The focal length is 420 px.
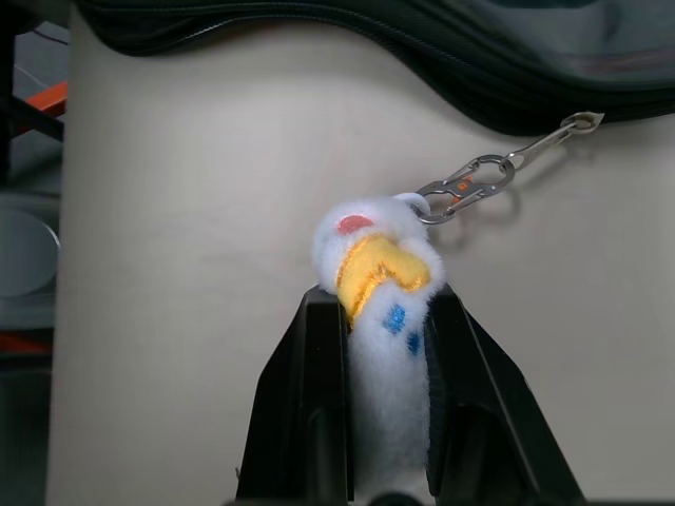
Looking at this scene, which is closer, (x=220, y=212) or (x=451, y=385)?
(x=451, y=385)

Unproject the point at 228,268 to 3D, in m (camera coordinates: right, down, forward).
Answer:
(-0.032, 0.005, 0.129)

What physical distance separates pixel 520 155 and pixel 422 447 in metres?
0.09

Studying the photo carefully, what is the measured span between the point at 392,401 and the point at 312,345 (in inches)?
0.66

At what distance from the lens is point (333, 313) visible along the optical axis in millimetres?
73

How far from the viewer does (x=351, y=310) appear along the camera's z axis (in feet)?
0.24

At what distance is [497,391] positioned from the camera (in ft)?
0.20

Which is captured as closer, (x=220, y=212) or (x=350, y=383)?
(x=350, y=383)

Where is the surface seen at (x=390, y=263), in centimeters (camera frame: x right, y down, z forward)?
(1.1, 0.2, 7.6)

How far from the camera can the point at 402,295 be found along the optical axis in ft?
0.24

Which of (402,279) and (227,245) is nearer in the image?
(402,279)

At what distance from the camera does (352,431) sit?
6.7 centimetres

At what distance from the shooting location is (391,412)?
69mm

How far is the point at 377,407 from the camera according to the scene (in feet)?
0.23

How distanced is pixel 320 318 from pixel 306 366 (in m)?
0.01

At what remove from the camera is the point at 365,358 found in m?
0.07

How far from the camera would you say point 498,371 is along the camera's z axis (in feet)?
0.21

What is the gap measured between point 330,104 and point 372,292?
0.264 ft

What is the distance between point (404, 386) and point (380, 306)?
1.4 centimetres

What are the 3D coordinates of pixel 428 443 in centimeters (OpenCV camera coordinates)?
(1.6, 3.2, 7.0)

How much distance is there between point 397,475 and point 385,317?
0.03m
